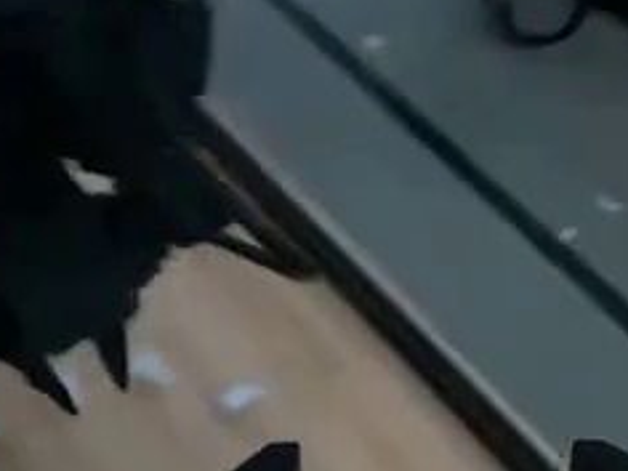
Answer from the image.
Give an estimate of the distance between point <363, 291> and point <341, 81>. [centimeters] approx. 159 cm
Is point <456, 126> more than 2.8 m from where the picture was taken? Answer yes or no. no
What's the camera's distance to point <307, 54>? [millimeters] approx. 2225 mm
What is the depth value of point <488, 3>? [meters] approx. 2.45 m
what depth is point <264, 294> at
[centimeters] approx. 64 cm
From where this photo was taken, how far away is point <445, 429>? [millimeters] approx. 586 mm
